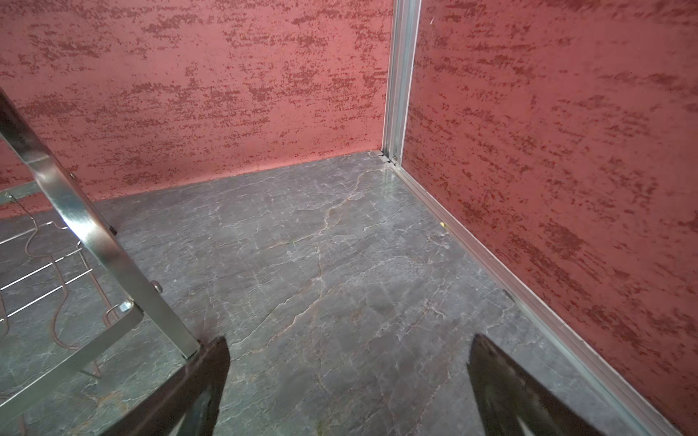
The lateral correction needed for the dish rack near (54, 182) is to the left.
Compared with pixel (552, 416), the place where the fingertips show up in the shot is higher.
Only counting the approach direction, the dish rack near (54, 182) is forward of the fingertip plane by 6.1 cm.
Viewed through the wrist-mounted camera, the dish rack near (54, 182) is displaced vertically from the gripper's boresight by 4.3 cm up.
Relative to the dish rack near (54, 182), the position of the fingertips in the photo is lower.
